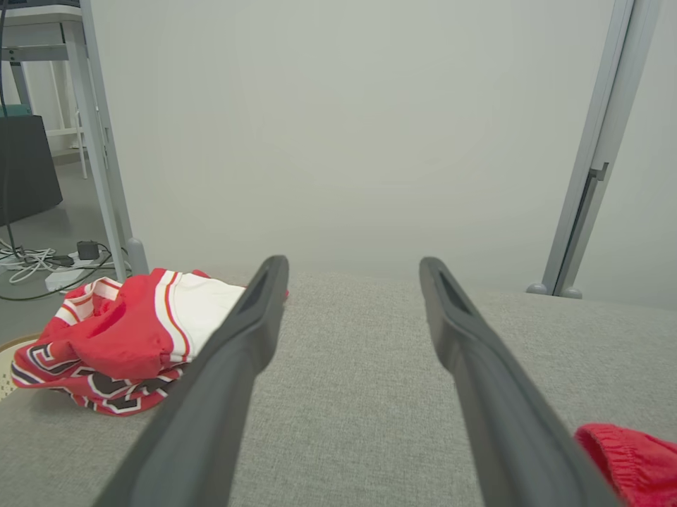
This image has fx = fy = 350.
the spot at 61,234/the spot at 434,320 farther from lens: spot at 61,234
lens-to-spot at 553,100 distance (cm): 56.9
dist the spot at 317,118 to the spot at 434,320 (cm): 65.9
